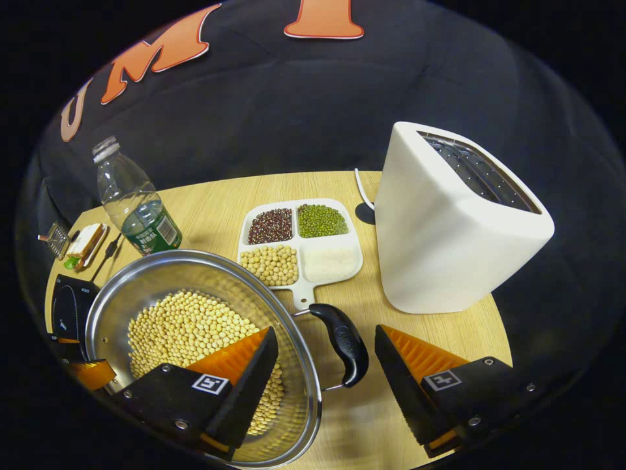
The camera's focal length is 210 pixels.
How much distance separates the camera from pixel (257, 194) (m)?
0.369 m
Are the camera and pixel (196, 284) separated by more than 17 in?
no
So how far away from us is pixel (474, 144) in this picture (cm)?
18.0 cm
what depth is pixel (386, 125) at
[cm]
38.7 cm
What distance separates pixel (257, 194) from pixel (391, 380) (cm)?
36.5 cm
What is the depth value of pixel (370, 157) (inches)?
18.0 in
